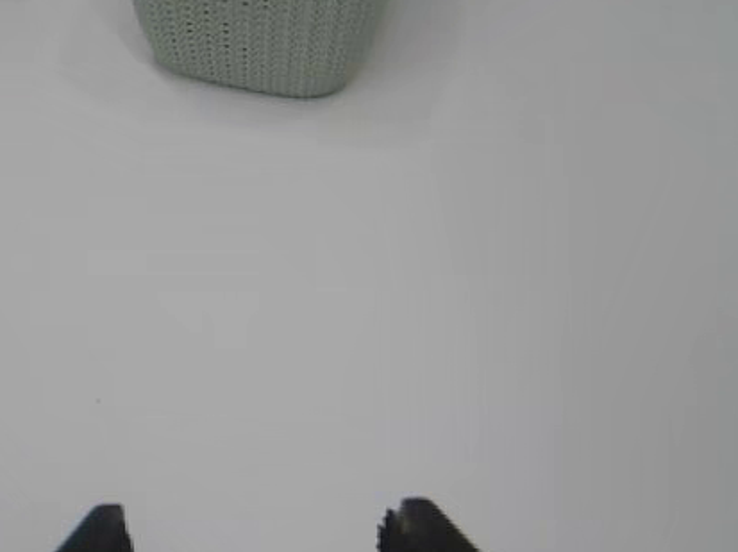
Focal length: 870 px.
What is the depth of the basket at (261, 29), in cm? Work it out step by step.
True size ≈ 13.1 cm
Opposite edges: (140, 23), (377, 23)
Size in the image = 377 − 140 = 237 px
Depth = focal length × true size ÷ size in the image = 870 × 13.1 ÷ 237 = 48.1 cm
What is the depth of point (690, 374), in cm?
40.7
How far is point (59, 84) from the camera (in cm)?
51.0
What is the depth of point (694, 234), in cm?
45.8
